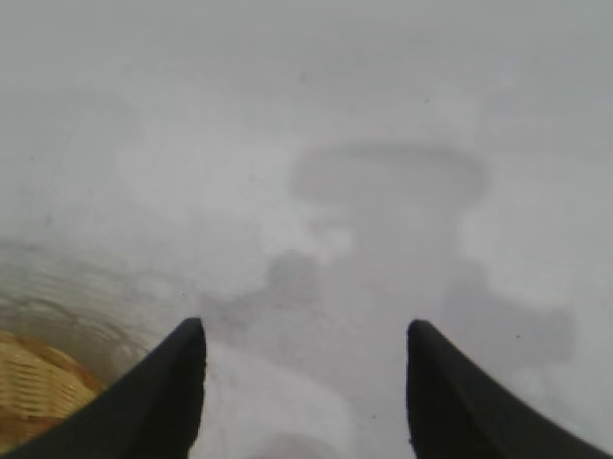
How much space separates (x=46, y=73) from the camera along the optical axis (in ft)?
0.823

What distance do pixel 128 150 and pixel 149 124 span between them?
16 millimetres

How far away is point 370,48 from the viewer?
0.225m

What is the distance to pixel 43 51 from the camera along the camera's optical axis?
0.824 feet

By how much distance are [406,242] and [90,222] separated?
0.148 metres

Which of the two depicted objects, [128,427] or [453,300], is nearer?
[128,427]

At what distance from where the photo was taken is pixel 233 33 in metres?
0.235

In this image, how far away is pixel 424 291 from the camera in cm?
22.2

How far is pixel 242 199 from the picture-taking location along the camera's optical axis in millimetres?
235

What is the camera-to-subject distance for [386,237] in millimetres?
225

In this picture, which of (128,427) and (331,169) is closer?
(128,427)

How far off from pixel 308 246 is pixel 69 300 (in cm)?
11.9

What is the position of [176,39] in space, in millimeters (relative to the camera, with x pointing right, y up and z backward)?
(-60, 88, -240)

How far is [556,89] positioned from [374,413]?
0.511 feet

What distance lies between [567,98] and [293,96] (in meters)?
0.113

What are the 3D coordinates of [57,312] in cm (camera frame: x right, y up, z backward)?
(-11.9, -4.0, -25.1)

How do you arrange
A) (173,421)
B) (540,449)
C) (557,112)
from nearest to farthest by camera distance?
1. (540,449)
2. (173,421)
3. (557,112)

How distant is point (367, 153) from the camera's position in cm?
22.5

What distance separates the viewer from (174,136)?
24.0 cm

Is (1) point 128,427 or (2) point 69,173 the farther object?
(2) point 69,173

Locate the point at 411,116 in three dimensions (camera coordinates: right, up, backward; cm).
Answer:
(4.5, 4.9, -22.2)

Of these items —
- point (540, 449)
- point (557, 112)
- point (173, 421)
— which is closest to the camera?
point (540, 449)

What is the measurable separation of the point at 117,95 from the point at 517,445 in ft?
0.748
